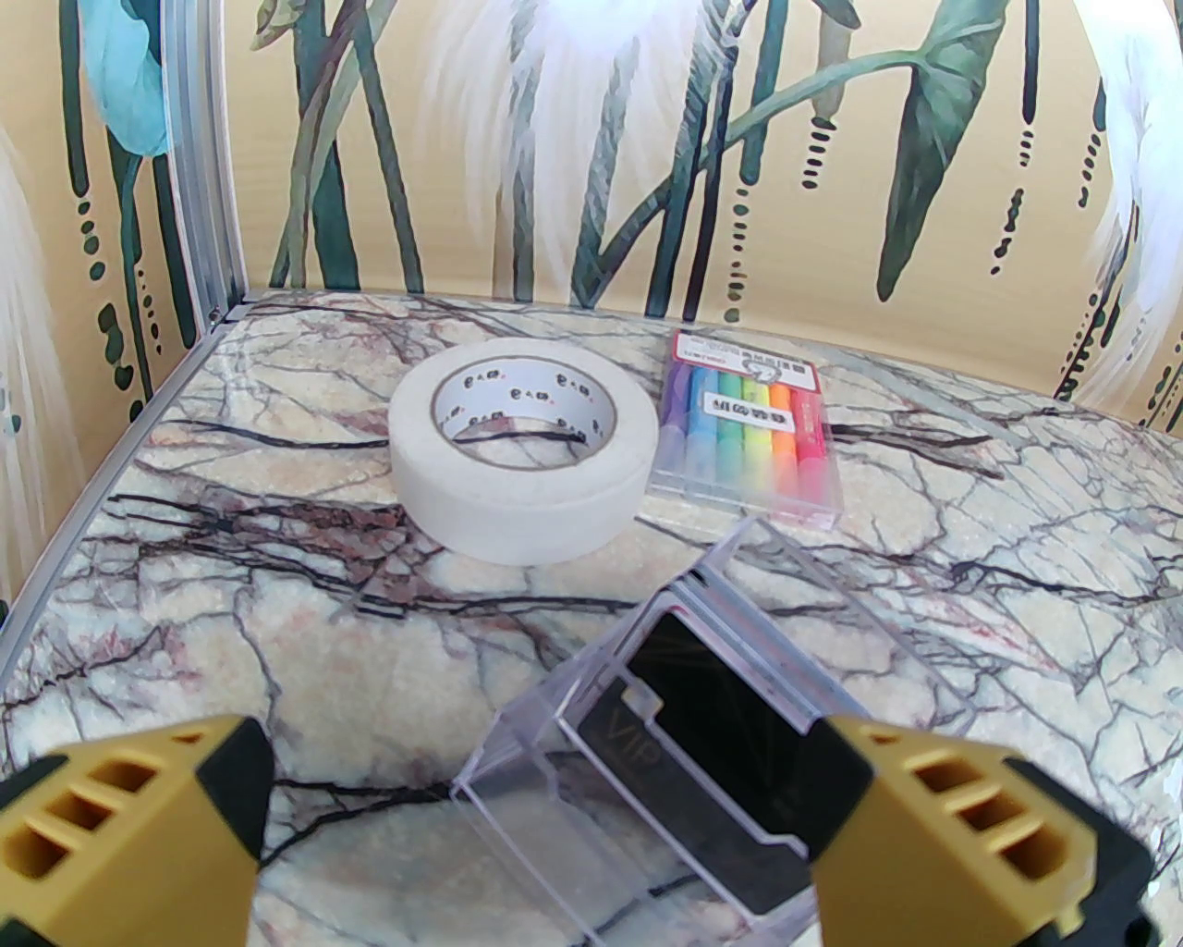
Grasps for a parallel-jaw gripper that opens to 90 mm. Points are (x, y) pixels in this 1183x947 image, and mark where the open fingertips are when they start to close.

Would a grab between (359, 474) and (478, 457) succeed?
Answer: Yes

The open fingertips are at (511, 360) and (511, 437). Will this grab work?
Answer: Yes

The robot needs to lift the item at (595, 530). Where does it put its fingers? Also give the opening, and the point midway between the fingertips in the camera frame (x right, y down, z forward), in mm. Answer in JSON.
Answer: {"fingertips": [[369, 429], [490, 437]], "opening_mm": 59, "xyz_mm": [-51, -11, 290]}

